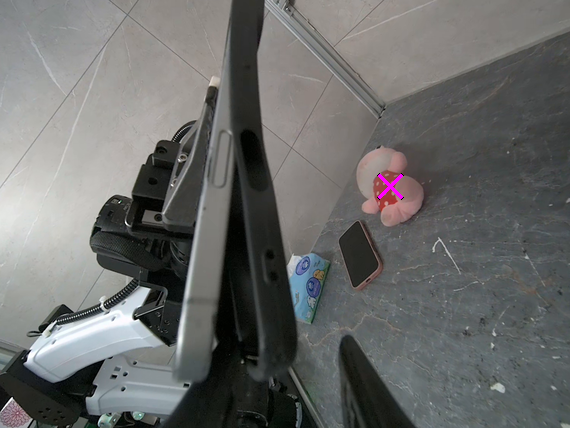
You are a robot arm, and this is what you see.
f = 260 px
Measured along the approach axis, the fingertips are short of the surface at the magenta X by 0.370 metres.
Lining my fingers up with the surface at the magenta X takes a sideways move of 0.179 metres to the right.
